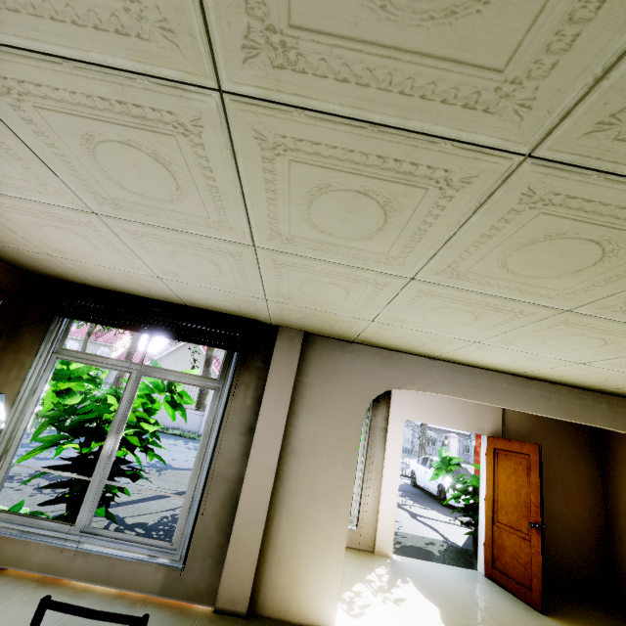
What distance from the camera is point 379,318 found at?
2793 mm

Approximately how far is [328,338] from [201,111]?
2.95m

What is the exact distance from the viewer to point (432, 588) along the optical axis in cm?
421

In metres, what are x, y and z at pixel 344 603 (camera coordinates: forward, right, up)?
(3.47, 0.35, -3.21)

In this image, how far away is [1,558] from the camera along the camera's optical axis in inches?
116

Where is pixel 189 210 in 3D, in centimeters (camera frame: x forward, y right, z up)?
(170, -67, 55)

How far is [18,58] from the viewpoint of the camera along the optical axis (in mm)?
1017

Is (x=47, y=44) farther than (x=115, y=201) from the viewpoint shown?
No

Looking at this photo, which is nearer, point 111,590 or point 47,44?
point 47,44

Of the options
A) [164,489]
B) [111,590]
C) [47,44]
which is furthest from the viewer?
[164,489]

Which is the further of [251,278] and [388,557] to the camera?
[388,557]

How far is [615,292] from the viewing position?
167cm

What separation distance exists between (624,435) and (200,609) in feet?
22.4

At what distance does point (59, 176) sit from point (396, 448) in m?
5.61

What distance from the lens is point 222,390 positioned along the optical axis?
351 cm

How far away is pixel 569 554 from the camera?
5.18 metres

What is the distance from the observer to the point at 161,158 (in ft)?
4.41

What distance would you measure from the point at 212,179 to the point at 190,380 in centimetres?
273

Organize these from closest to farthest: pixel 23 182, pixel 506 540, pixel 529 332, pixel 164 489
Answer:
pixel 23 182 → pixel 529 332 → pixel 506 540 → pixel 164 489

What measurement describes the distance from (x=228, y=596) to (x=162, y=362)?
1110 inches

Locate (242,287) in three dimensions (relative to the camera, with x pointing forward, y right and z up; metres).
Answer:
(2.70, -0.61, 0.22)

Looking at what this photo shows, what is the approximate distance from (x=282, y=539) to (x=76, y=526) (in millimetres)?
2035

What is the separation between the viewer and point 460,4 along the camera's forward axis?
69 centimetres
